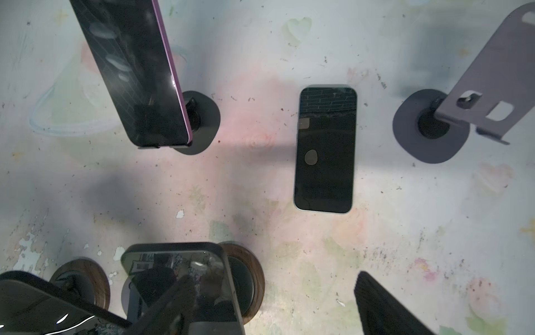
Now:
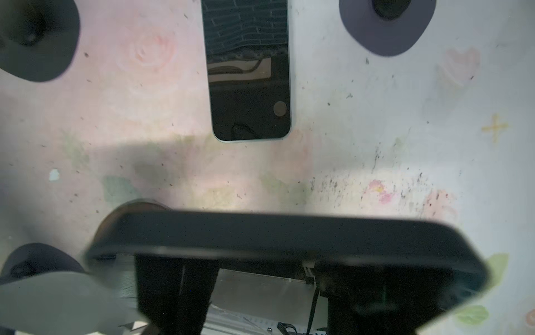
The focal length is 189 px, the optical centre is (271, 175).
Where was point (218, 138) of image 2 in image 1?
[296, 206]
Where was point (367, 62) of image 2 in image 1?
[413, 165]
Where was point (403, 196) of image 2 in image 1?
[446, 277]
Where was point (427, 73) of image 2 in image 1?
[465, 178]
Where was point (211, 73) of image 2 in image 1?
[297, 162]
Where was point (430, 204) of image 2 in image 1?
[473, 289]
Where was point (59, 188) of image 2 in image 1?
[181, 223]
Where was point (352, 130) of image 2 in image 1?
[401, 215]
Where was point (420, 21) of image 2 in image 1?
[456, 141]
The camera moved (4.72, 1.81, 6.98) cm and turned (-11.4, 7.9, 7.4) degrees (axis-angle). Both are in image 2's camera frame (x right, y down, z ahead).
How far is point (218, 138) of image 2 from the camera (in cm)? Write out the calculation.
Match in image 1: (296, 206)
Lens distortion: small
With the camera's turn undone = (296, 206) rotated by (11.4, -7.9, -7.4) degrees = (271, 166)
Shift in x = 271 - 218 = 53 px
Pixels from centre = 271 - 271 = 0 px
Depth = (focal length · move right - pixels from centre · move ahead) / shift = (189 · 4.72 - 0 · 6.98) / 53 = (892.08 - 0) / 53 = 892.08 / 53 = 16.8 cm
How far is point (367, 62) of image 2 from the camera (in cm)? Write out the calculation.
Match in image 1: (413, 165)
Lens distortion: small, but non-square pixels can throw off triangulation
Estimated depth ≈ 17.2 cm
